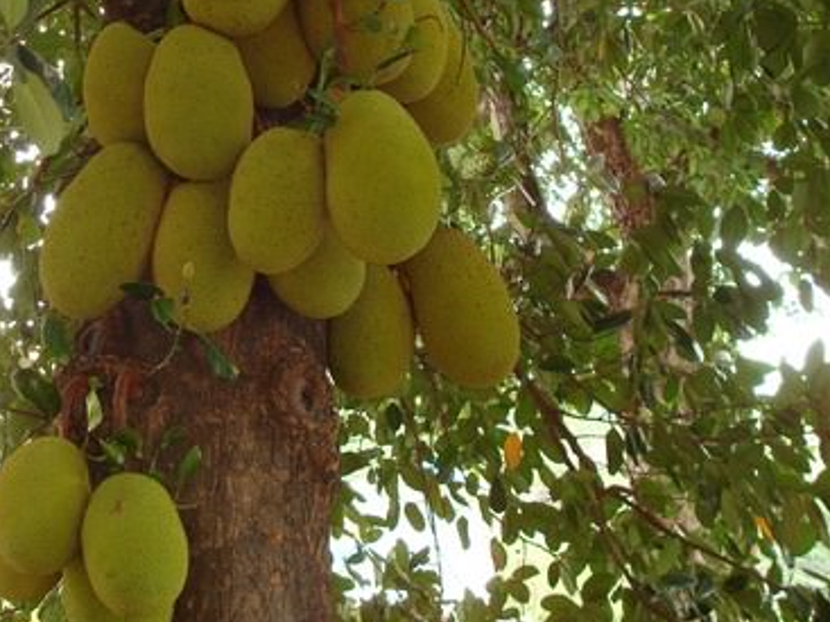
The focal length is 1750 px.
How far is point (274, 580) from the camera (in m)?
2.872
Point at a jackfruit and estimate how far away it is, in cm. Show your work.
Position in the image: (102, 231)
Endpoints: (64, 315), (141, 145)
Size in pixels = √((141 − 64)² + (315 − 145)²) = 187 px
Physical size ≈ 34.1 cm
Depth = focal length × physical size ÷ size in pixels = 1750 × 34.1 ÷ 187 = 319.1 cm
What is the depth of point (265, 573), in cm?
287.7
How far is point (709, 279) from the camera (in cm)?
417.6
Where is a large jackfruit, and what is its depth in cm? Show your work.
Position in the image: (381, 179)
Endpoints: (365, 91), (394, 263)
Size in pixels = √((394 − 365)² + (263 − 91)²) = 174 px
Physical size ≈ 31.0 cm
Depth = focal length × physical size ÷ size in pixels = 1750 × 31.0 ÷ 174 = 311.8 cm
